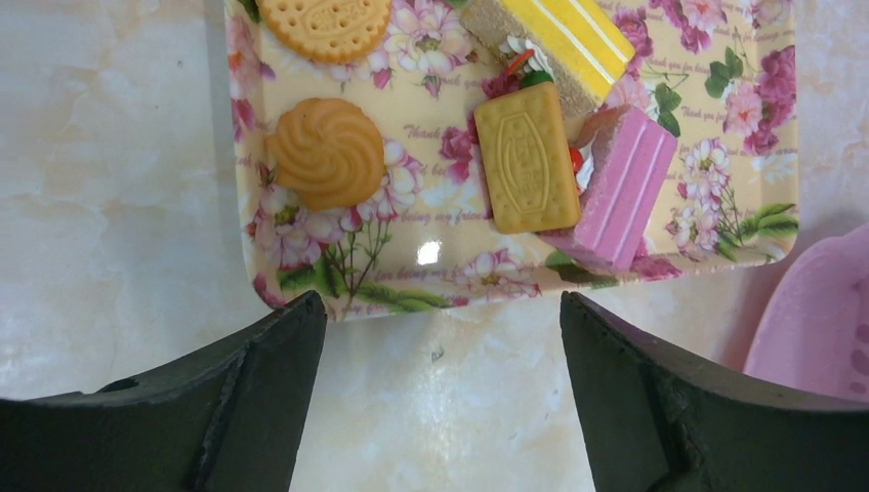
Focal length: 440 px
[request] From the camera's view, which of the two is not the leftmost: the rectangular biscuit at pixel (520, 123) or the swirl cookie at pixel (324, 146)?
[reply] the rectangular biscuit
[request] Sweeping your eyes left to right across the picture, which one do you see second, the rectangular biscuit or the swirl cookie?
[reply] the rectangular biscuit
